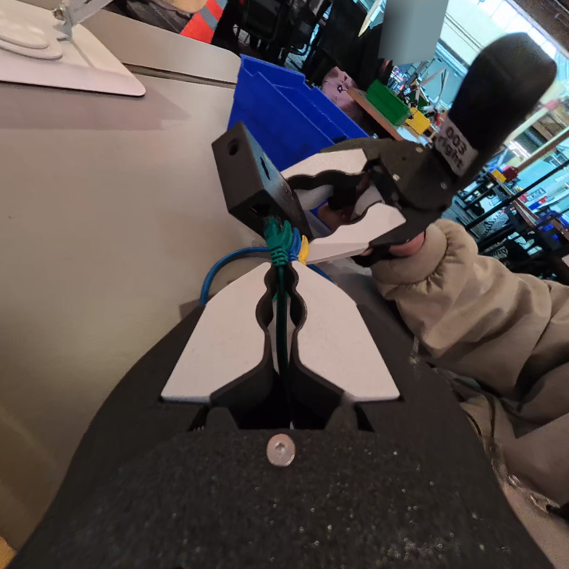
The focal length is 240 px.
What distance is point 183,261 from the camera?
8.96 inches

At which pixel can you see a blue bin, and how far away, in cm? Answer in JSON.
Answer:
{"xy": [277, 101], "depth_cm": 33.0}

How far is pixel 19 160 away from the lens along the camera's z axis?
20.0cm

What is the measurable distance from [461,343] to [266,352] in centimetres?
38.3

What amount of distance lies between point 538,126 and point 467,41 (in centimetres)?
220.9

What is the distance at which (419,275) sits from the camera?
29.1 cm

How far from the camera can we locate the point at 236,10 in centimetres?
216.7

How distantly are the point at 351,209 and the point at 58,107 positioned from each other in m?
0.325

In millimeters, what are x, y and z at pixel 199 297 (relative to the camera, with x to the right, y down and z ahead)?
(-77, 12, 216)

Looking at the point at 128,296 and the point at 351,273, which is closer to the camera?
the point at 128,296

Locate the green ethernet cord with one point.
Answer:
[281,323]

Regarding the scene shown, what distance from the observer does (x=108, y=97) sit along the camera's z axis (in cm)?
30.0

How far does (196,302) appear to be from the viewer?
0.212 meters

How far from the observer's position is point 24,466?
11.9 centimetres

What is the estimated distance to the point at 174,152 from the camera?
12.08 inches

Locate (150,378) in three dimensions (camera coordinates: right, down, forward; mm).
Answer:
(-38, 26, 67)

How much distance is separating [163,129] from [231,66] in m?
0.438

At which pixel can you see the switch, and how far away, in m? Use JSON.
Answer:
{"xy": [255, 178], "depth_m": 0.127}

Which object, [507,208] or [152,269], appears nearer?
[152,269]

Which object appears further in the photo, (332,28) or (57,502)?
(332,28)
